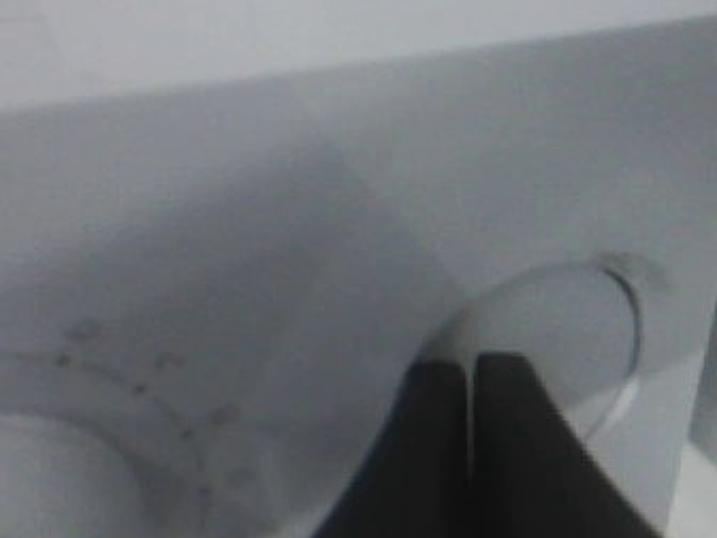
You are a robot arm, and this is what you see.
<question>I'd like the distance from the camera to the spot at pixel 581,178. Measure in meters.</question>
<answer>0.113 meters</answer>
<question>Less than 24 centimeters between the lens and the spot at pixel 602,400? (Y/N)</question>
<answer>Y</answer>
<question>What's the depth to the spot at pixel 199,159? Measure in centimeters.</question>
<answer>9.4 centimeters</answer>
